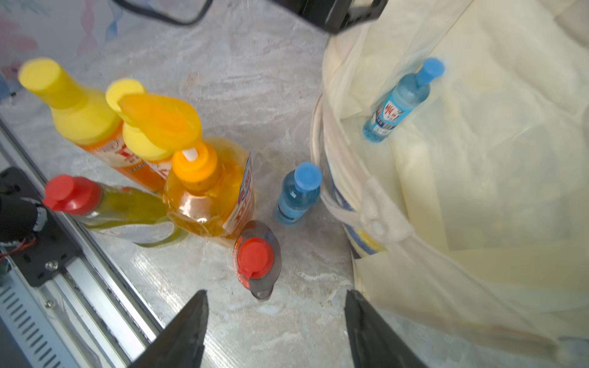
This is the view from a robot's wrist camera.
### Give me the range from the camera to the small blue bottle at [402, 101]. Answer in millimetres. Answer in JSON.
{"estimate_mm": 337}

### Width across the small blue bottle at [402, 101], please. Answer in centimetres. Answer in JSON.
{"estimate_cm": 4.7}

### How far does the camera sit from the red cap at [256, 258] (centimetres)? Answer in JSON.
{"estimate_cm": 16.1}

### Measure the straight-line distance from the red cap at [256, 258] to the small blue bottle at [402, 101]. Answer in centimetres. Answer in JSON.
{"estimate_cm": 33.4}

